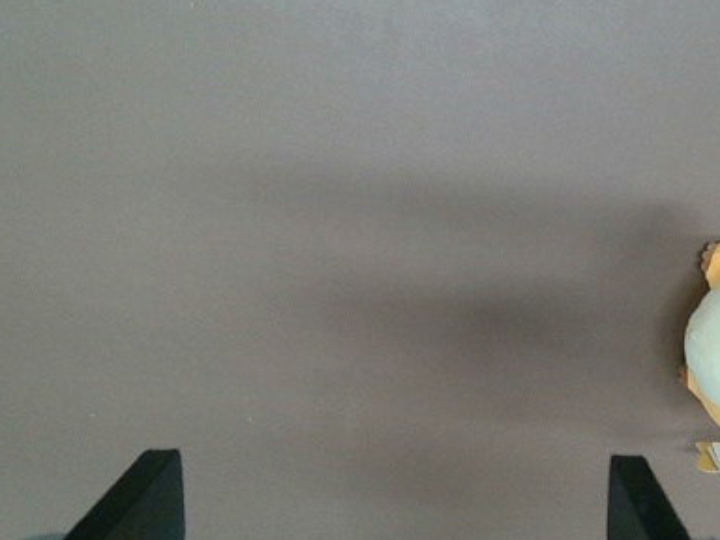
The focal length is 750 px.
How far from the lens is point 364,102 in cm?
56.1

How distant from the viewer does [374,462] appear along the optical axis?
65.0 cm

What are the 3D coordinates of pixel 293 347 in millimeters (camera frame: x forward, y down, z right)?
(627, 63, -53)

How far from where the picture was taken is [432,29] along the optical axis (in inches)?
21.19

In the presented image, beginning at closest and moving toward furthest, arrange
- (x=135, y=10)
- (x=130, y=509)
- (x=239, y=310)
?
(x=130, y=509), (x=135, y=10), (x=239, y=310)

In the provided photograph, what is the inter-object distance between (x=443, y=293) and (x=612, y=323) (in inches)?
5.50

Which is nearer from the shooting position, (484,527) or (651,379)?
(651,379)

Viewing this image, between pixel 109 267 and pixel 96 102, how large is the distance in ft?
0.43

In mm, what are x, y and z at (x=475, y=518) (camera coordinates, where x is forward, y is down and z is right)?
(653, 212, 100)

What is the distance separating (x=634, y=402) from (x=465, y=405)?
140 mm

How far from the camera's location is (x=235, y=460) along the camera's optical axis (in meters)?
0.66

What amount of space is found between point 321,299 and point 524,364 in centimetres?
17.4

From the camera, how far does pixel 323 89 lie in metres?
0.56

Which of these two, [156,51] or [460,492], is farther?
[460,492]

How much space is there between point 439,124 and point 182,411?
0.32 metres

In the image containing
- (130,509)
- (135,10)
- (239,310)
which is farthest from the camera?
(239,310)

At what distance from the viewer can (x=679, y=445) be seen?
24.22 inches

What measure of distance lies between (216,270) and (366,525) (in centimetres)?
25.4

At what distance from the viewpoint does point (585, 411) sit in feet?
2.02

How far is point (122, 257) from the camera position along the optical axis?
0.62 metres

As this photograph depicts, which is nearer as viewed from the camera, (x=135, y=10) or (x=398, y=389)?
(x=135, y=10)

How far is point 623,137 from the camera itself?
54.4 centimetres

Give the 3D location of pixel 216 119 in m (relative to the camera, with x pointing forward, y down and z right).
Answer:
(0.578, -0.116, -0.109)
